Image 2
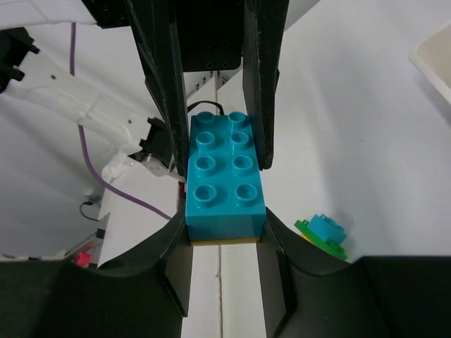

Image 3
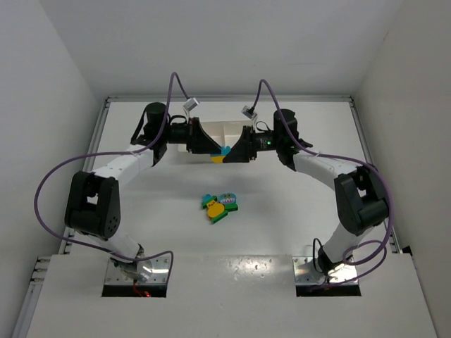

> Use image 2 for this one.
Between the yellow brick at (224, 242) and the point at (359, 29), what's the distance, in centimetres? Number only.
46.1
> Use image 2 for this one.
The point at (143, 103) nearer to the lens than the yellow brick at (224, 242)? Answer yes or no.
No.
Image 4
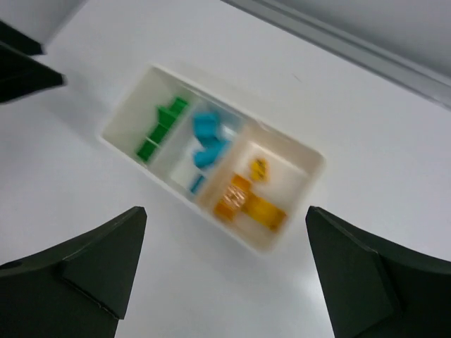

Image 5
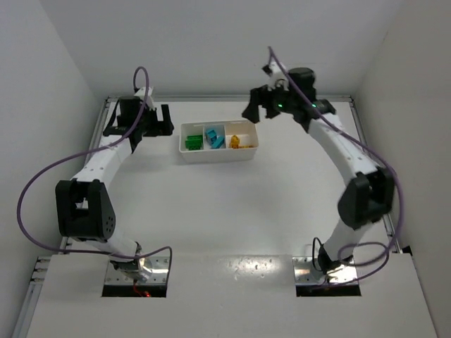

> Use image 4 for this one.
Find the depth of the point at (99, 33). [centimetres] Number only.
57.1
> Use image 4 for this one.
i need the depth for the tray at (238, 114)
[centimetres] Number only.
37.7
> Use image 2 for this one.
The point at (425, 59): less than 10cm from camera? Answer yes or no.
No.
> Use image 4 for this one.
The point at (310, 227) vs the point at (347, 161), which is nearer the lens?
point at (310, 227)
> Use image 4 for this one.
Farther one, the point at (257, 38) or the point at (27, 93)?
point at (257, 38)
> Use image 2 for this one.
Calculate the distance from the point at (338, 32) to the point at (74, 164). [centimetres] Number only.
110.5
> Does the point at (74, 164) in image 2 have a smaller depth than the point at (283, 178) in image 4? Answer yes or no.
No.
